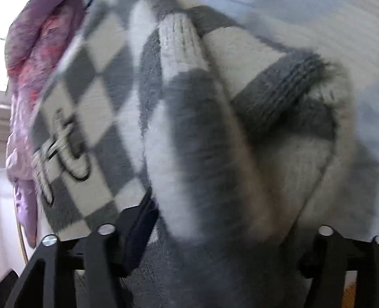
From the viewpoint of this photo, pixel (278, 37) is 12 centimeters away.
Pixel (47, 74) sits 57 centimeters from the camera.
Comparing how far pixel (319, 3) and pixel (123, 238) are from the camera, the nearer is pixel (123, 238).
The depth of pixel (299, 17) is 11 centimeters.
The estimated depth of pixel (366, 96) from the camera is 8 centimeters.
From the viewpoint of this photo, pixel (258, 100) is 8 centimeters away.
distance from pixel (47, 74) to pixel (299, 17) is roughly 76 centimeters
